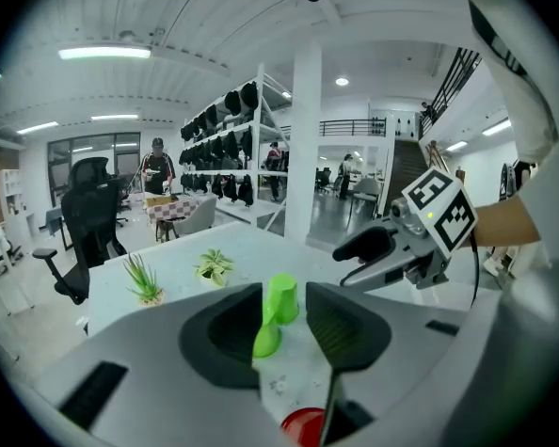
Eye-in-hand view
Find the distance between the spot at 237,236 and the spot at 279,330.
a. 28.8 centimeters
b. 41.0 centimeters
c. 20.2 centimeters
b
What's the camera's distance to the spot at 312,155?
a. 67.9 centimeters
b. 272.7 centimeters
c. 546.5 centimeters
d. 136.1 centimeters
d
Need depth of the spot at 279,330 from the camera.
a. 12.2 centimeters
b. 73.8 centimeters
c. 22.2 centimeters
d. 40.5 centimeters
c
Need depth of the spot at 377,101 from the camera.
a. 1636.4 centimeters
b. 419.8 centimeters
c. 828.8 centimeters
b
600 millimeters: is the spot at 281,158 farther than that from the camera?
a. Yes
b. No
a
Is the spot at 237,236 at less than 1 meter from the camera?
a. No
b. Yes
b
